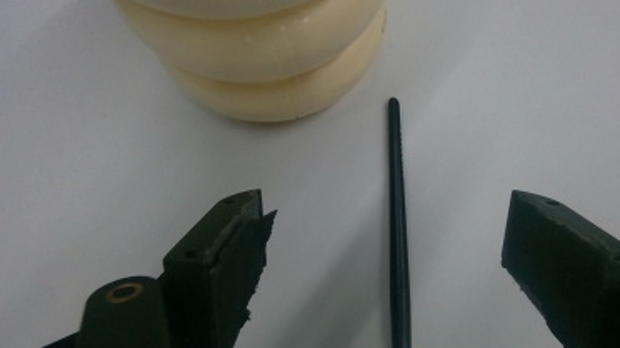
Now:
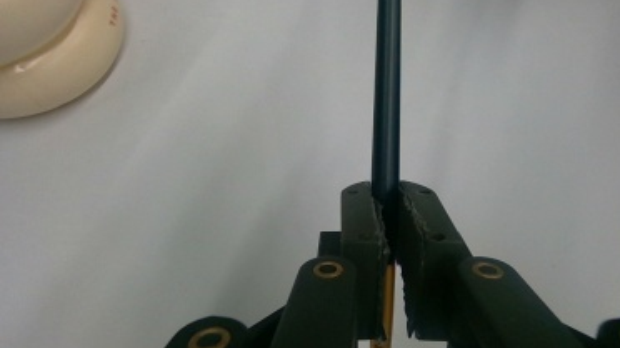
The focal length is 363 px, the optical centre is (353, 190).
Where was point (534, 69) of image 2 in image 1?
out of view
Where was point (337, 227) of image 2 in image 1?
hidden
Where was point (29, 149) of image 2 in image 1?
[269, 153]
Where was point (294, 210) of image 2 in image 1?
hidden
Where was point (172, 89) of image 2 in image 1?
[417, 109]
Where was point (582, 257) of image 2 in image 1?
out of view
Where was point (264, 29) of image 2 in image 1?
[523, 51]
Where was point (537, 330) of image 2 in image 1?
on the gripper
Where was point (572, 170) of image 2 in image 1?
out of view
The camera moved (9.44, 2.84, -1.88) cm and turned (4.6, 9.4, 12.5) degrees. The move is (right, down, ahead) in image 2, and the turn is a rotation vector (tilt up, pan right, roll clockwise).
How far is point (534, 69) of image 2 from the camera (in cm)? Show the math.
Same point in image 1: out of view, so can't triangulate
Depth ~ 23.4 cm
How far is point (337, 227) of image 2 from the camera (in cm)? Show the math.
Same point in image 1: hidden, so can't triangulate
Depth ~ 18.3 cm
